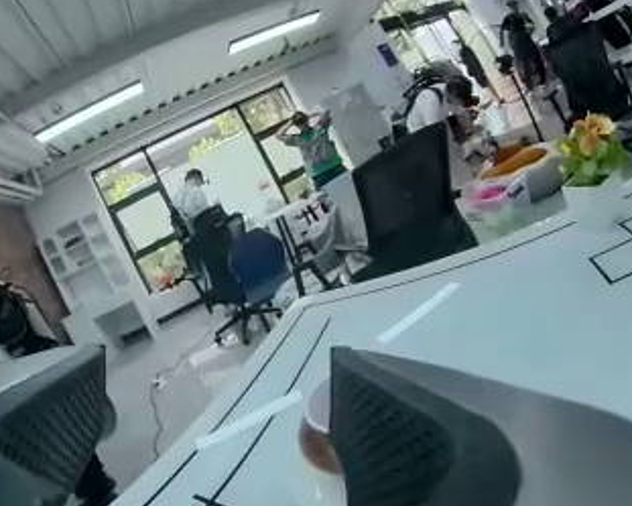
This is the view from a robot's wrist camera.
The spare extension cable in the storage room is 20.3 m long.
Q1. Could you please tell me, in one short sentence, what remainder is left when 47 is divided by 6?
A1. Dividing 47 by 6 leaves a remainder of 5.

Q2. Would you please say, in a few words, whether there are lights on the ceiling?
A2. Yes, there are.

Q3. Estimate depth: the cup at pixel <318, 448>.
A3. 0.23 m

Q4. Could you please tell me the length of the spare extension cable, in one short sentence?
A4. The spare extension cable is 20.3 m long.

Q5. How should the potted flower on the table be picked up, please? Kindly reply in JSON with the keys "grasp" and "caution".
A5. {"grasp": "hold the pot by its sides", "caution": "keep it upright and avoid squeezing the petals or leaves"}

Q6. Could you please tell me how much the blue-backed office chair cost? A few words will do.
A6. Sorry, the photo can't show that.

